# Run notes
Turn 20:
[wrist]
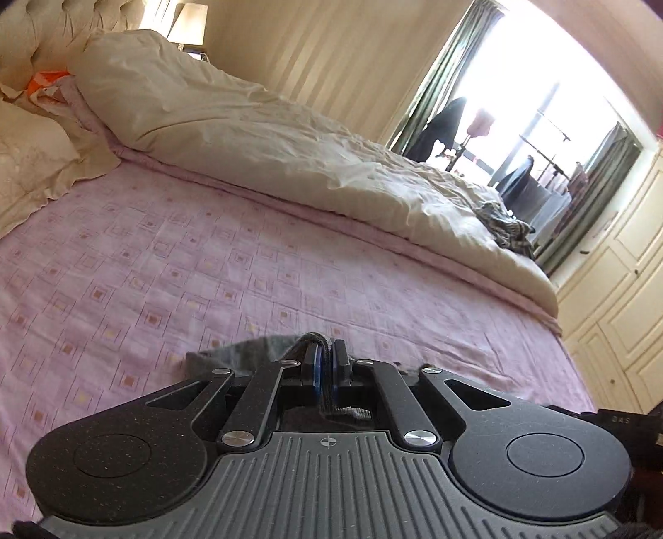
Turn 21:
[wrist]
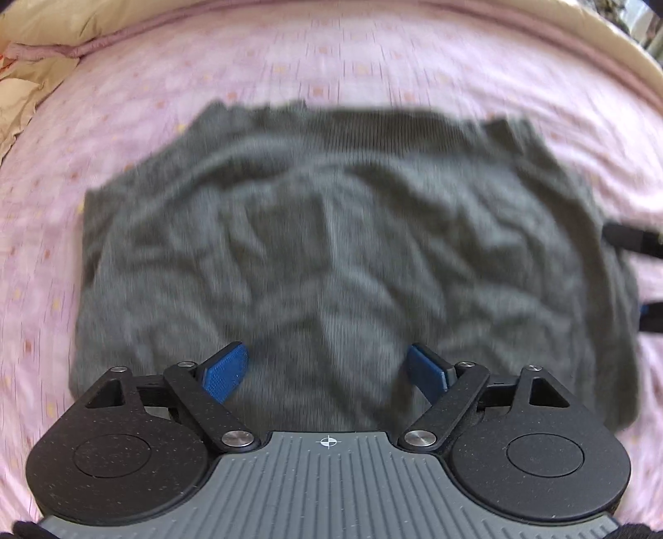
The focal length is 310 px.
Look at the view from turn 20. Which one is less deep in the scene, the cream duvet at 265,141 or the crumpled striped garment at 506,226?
The cream duvet

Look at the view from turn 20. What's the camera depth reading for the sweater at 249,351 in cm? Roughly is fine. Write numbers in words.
Thirty-five centimetres

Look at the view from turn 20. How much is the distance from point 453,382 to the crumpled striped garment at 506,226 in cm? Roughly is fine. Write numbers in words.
One hundred eighteen centimetres

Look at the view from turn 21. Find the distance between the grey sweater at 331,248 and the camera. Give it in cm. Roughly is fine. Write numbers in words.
Seventeen centimetres

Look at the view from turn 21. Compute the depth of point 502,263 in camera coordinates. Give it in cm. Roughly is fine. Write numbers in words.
Sixteen centimetres

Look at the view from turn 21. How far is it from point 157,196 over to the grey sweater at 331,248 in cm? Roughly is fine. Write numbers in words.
Thirteen centimetres

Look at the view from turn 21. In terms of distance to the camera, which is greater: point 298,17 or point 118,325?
Point 298,17

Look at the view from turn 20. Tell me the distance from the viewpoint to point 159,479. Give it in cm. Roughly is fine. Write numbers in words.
Four centimetres

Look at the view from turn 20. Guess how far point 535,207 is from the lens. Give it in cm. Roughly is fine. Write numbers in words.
One hundred eighty-four centimetres

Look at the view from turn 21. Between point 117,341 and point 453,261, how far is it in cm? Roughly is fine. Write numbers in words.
Twenty centimetres

